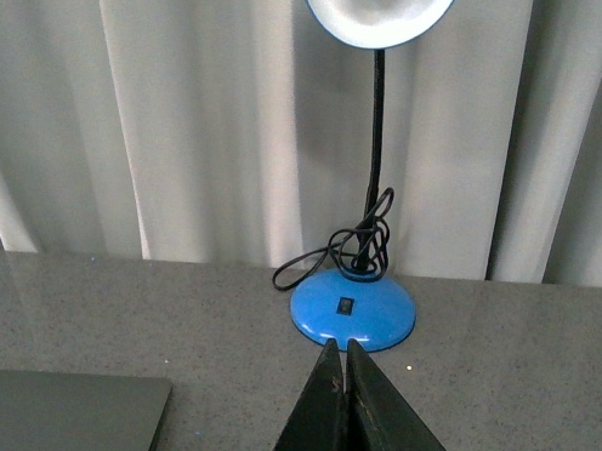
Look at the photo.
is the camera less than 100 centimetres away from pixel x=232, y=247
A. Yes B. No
A
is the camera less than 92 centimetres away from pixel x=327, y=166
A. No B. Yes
B
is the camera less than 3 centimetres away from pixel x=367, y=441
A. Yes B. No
B
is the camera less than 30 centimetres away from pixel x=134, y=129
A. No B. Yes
A
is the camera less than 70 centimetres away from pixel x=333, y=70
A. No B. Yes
B
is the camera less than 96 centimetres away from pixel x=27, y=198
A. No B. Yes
B
